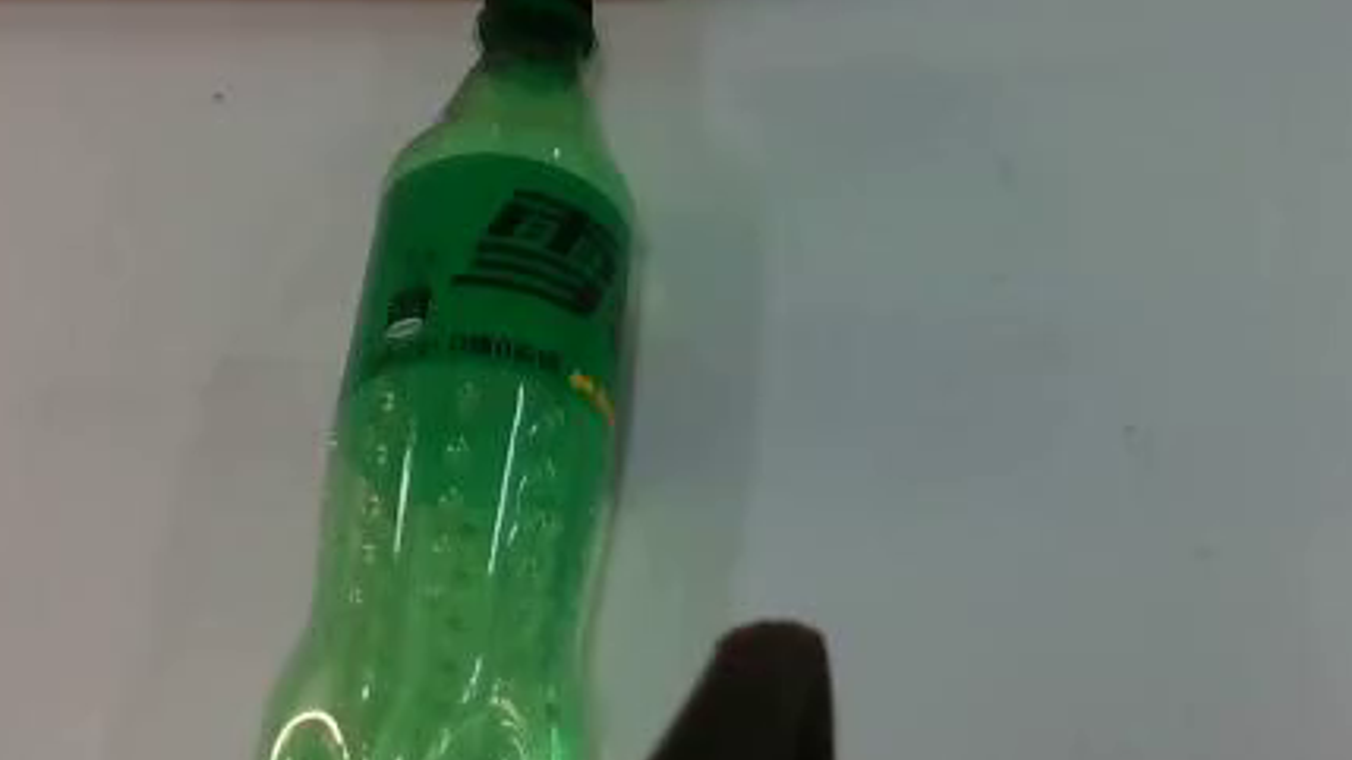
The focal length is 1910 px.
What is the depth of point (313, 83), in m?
0.55
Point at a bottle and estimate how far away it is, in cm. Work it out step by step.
Location: (423, 748)
Endpoints: (337, 413), (612, 468)
Size in the image = √((612 − 337)² + (468 − 413)²) = 280 px
Real size ≈ 6.0 cm
Distance from the camera = focal length × real size ÷ size in the image = 1910 × 6.0 ÷ 280 = 40.9 cm
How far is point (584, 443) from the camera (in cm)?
42.3
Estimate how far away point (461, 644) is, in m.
0.39
